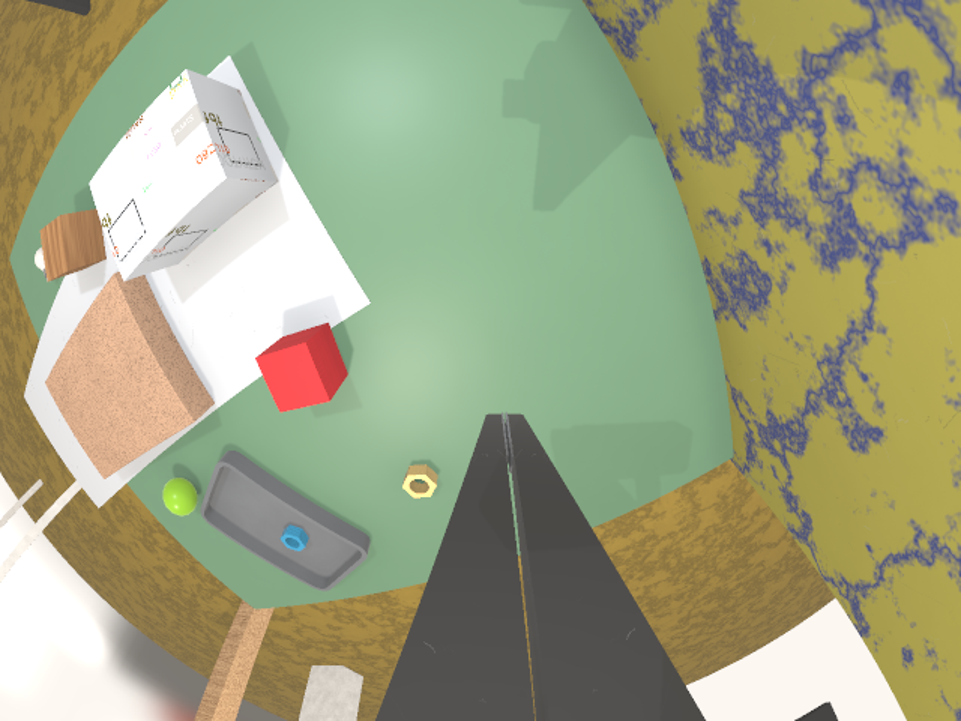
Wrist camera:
Which ways, and how much each, should the gripper shift so its fingertips land on the ball? (Unit: inches) Digits only. Positive means right and up and forward.
=> (-12.7, -6.9, 4.0)
What forward distance along the gripper's axis separates the fingertips from the nut near (418,487)? (Unit: inches) Digits only.
=> 5.1
how do i move the hand so it points straight at the block near (81,244), left/right and up/down
(Unit: inches) Digits only. Count right and up as positive.
=> (-14.3, 3.6)
Along the tool's pointing axis, how far past the tip is the box near (125,377)? (Unit: inches) Digits only.
=> 3.9
Which way, and how far, should the hand shift sideways to be centered on the nut near (292,541)? (Unit: inches) Digits only. Positive means right.
=> -8.2
how much the gripper must go left-right, up-down and front-back for touching the box near (179,174)? (Unit: inches) Digits only. Count right and up and forward as positive.
=> (-7.2, 4.3, 2.8)
How distant is the cube near (304,368) from the gripper fingertips? (Unit: inches) Digits only.
=> 6.1
How big a vertical shift, in the gripper's frame, aims the gripper at the nut near (418,487)? (Unit: inches) Digits only. Use signs: + is up.
=> -6.0
